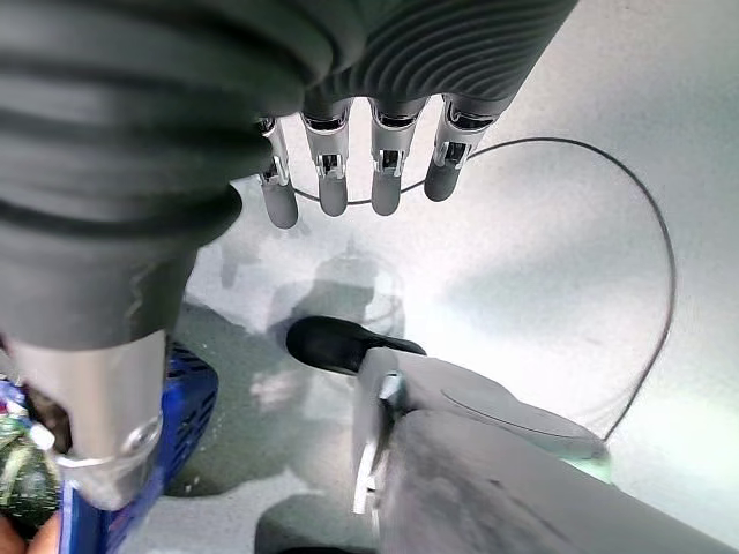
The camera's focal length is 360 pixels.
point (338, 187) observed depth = 0.19 m
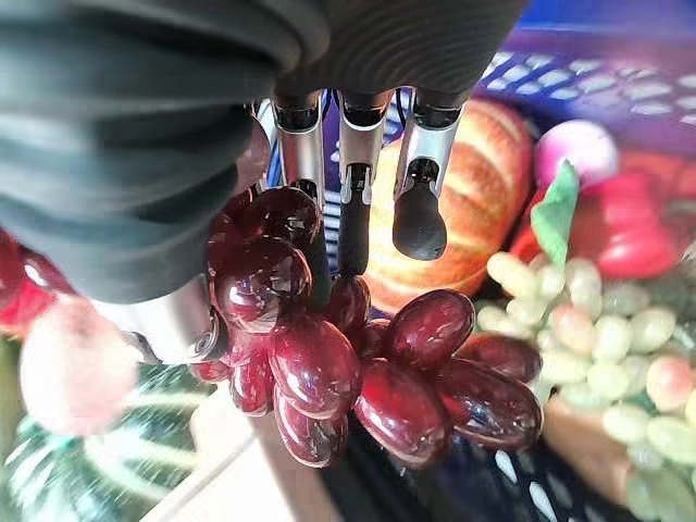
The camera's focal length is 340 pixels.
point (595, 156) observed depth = 0.27 m
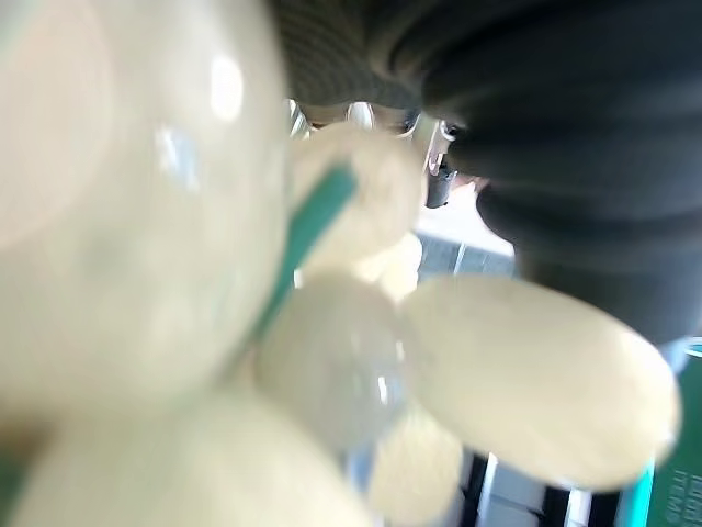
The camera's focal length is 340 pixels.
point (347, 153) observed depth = 0.07 m
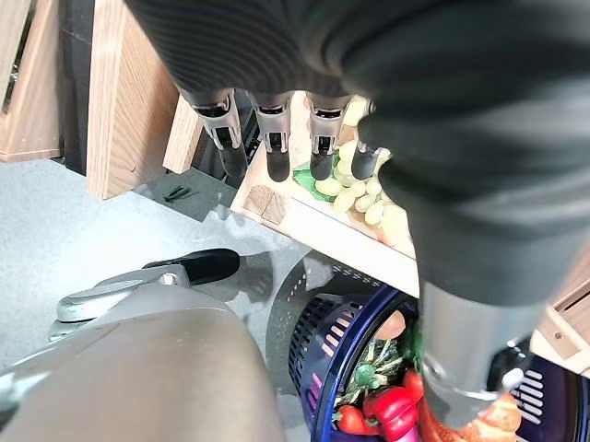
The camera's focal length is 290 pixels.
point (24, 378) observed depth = 0.12 m
